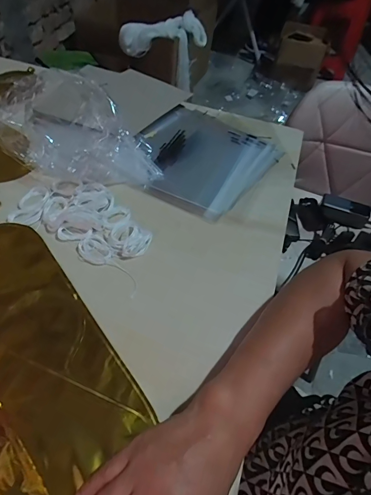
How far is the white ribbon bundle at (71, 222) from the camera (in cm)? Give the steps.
Opposite edges: (29, 189), (145, 251)
True size ≈ 18.1 cm
Size in the image = √((145 - 29)² + (251 - 189)²) = 132 px
Focal length ≈ 340 px
Depth = focal length × true size / size in the image = 340 × 18.1 / 132 = 46.6 cm
